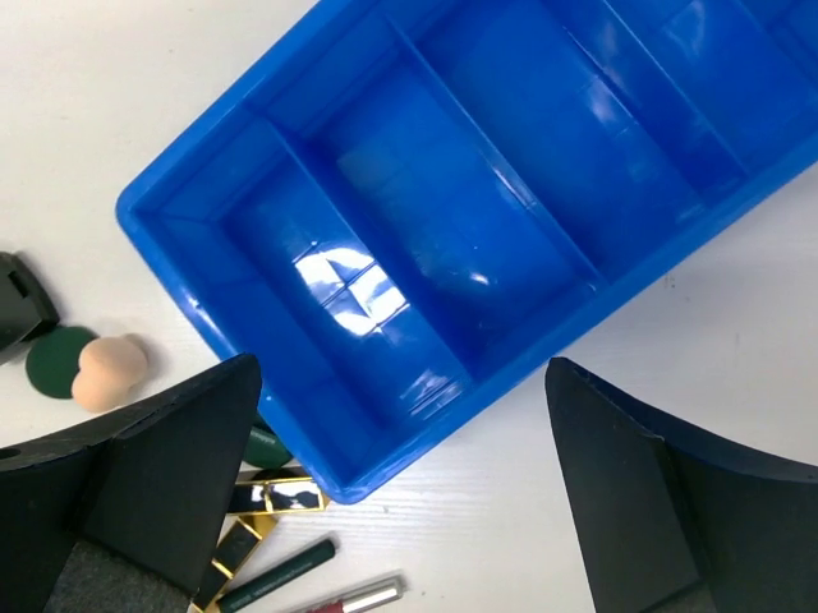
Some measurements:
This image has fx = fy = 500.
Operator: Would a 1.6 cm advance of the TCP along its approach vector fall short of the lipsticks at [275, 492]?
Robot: Yep
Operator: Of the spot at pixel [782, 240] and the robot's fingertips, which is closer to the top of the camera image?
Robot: The spot at pixel [782, 240]
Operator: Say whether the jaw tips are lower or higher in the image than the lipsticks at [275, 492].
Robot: Higher
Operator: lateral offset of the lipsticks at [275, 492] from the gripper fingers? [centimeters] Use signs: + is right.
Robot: -8.8
